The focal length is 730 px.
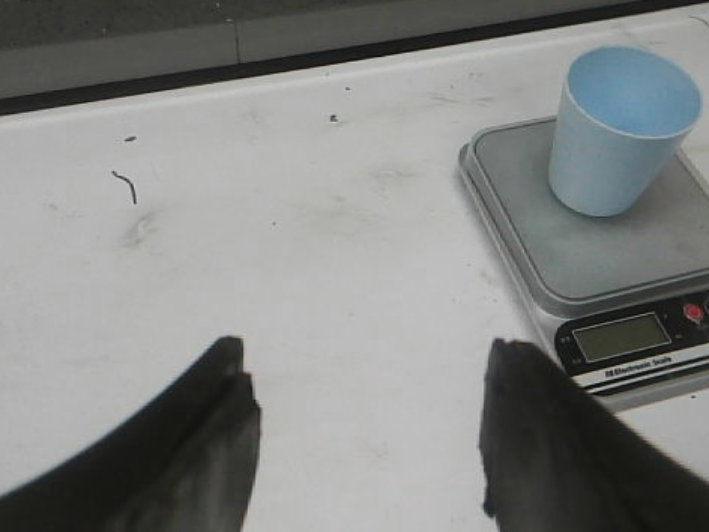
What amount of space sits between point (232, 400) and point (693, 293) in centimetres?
40.1

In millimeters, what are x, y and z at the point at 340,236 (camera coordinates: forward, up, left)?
(485, 19, 9)

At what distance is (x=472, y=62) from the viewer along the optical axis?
0.590m

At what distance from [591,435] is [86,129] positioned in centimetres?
50.5

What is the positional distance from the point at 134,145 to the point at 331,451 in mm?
262

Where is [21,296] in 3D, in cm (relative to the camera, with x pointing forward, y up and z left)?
(44.9, -1.8, 19.7)

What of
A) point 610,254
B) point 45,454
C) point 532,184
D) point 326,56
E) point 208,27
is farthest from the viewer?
point 326,56

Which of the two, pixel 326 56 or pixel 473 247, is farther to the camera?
pixel 326 56

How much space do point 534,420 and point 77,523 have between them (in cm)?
5.9

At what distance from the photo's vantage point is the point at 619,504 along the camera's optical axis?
0.251 feet

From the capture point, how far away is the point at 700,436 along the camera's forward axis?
1.354ft

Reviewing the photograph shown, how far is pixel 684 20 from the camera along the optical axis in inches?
24.96

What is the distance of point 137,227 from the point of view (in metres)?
0.481

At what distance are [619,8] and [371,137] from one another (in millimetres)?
275

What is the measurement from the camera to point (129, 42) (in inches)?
20.42

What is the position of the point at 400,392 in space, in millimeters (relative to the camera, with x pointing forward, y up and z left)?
(422, -72, -26)

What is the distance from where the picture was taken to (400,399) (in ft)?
1.379

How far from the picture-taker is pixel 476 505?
15.26 inches

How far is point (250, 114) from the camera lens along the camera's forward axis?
0.545 meters

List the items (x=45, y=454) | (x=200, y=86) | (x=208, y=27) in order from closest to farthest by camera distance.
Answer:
(x=45, y=454) → (x=208, y=27) → (x=200, y=86)

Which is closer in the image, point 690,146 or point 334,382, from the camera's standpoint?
point 334,382

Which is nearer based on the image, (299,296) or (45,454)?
(45,454)

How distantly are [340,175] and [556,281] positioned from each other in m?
0.172
